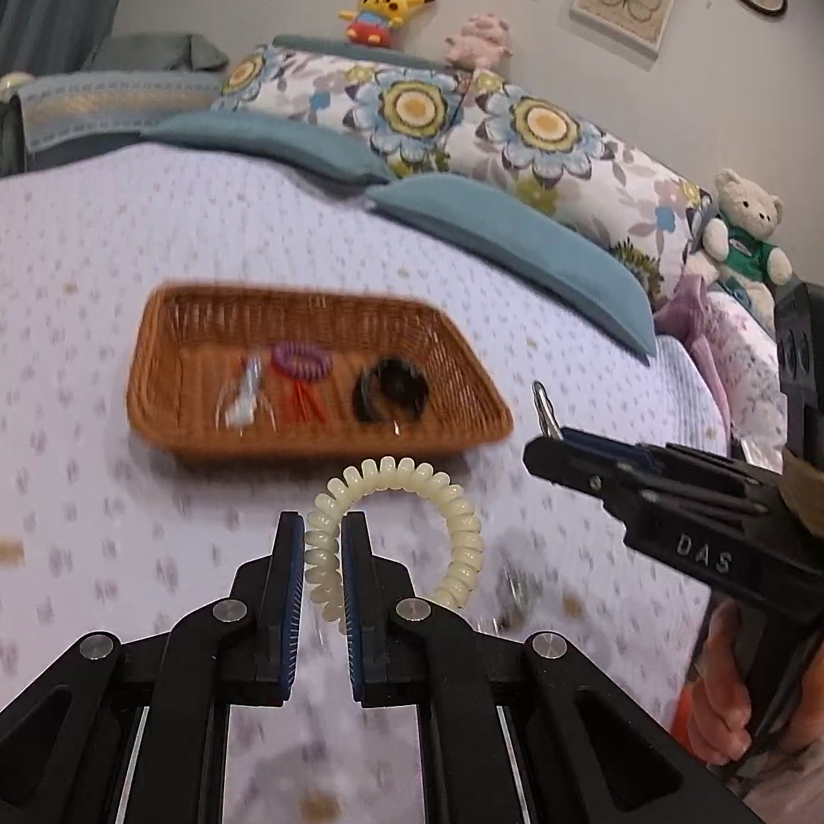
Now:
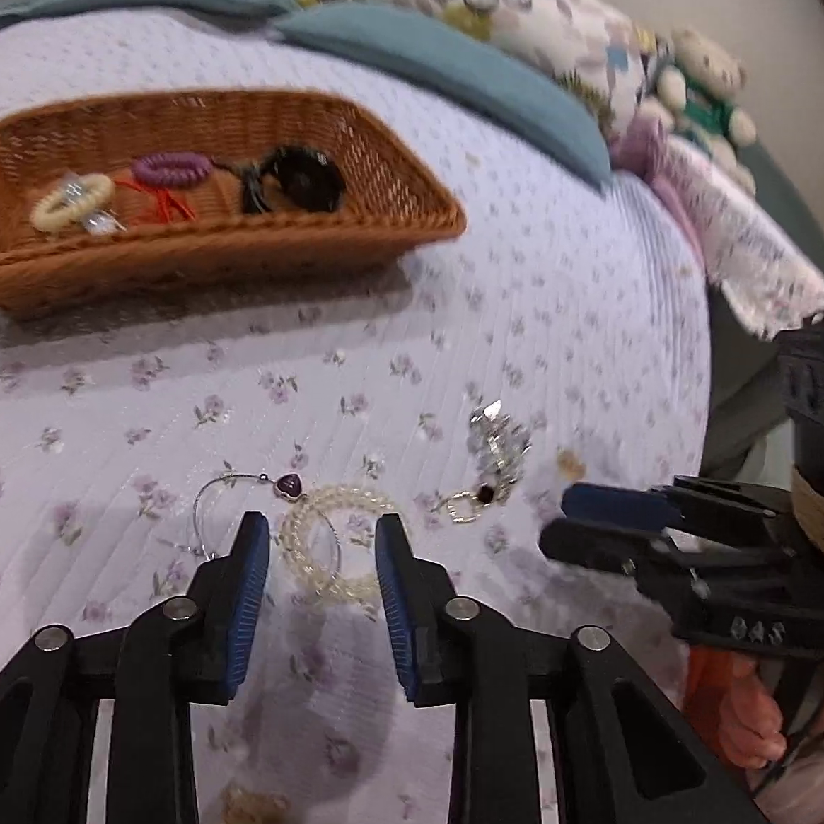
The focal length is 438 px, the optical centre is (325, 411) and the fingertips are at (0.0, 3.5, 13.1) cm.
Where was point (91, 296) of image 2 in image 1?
[243, 460]
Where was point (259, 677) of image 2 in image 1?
[320, 717]
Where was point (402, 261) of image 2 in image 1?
[466, 452]
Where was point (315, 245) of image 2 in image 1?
[406, 450]
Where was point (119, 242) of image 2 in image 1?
[273, 436]
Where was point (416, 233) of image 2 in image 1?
[477, 439]
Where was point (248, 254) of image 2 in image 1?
[360, 453]
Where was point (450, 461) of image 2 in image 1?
[482, 604]
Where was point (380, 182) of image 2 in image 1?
[455, 386]
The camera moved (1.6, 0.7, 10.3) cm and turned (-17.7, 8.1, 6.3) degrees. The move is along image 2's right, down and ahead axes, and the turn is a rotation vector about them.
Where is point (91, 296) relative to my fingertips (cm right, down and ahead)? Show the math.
Same point in image 1: (243, 460)
Lens distortion: too large to triangulate
Depth by eye ≈ 18.9 cm
Right of the camera ≈ -11.6 cm
Down from the camera ≈ -5.7 cm
From the fingertips = (right, down, depth) - fingertips = (-11.6, -5.7, 18.9) - (0.0, 3.5, 13.1) = (-11.6, -9.2, 5.8) cm
Is that point where the fingertips would close? no
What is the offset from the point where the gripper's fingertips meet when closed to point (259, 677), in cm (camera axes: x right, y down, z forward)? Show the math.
Same point in image 1: (320, 717)
Lens distortion: too large to triangulate
Depth by eye ≈ 13.1 cm
Right of the camera ≈ -2.3 cm
Down from the camera ≈ 9.2 cm
From the fingertips = (right, down, depth) - fingertips = (-2.3, 9.2, 13.1) - (0.0, 3.5, 13.1) = (-2.3, 5.7, 0.0) cm
Is that point where the fingertips would close? no
